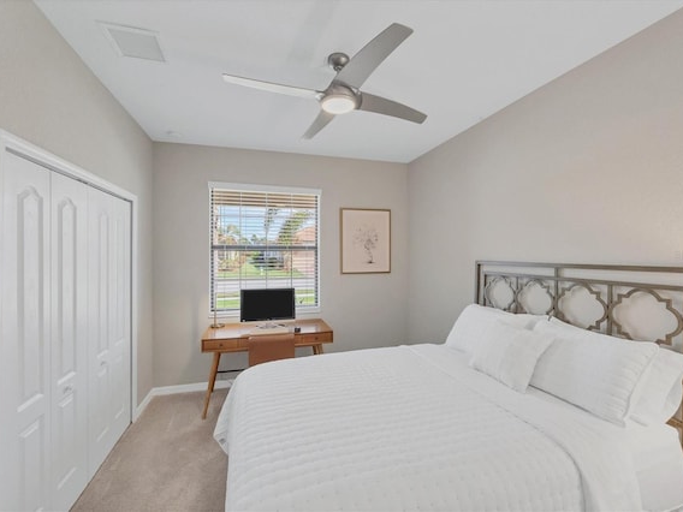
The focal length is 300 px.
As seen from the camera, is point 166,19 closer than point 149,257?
Yes

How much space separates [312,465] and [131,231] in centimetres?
260

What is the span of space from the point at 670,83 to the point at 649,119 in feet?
0.58

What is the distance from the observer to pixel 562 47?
1.91 m

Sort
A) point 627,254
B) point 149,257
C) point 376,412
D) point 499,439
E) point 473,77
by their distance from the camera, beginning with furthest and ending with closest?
point 149,257 → point 473,77 → point 627,254 → point 376,412 → point 499,439

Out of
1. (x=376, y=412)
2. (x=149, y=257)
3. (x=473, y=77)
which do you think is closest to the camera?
(x=376, y=412)

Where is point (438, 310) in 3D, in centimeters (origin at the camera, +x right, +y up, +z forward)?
(113, -64, 361)

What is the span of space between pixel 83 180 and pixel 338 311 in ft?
9.42

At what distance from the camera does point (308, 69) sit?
2.05 metres

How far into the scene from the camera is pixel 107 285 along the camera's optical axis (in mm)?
2280

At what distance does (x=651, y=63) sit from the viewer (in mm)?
1751

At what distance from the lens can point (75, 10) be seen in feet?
4.96

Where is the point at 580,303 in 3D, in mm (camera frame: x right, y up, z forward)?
(1637, -327, 2146)

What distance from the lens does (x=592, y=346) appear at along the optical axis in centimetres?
173

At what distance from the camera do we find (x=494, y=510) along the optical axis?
1.13m

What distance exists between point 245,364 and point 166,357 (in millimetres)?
863

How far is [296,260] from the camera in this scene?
3.88 metres

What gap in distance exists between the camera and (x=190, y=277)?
3426 mm

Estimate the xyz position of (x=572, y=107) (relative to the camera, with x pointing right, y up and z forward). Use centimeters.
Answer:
(160, 103, 216)

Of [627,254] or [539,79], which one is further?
[539,79]

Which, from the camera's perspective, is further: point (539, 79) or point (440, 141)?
point (440, 141)

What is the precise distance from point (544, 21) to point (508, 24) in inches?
7.3

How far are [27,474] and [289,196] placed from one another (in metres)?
3.13
